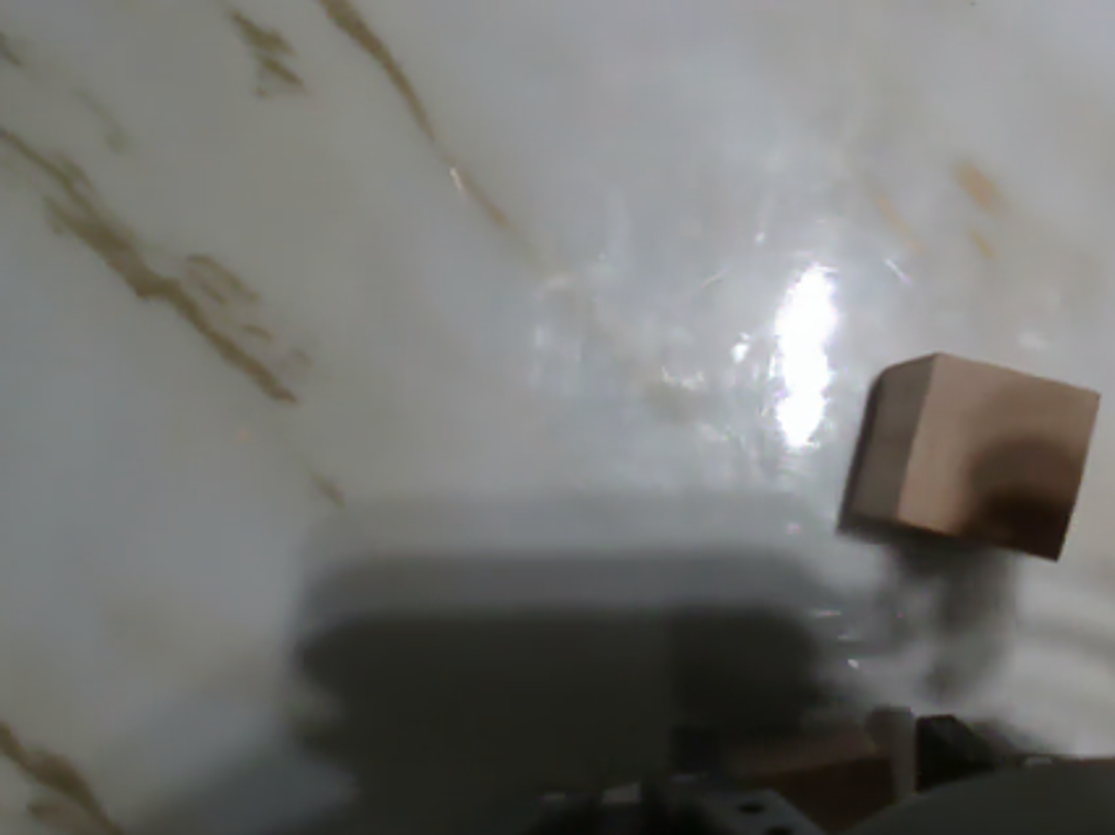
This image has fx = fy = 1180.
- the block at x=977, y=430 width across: 4 centimetres
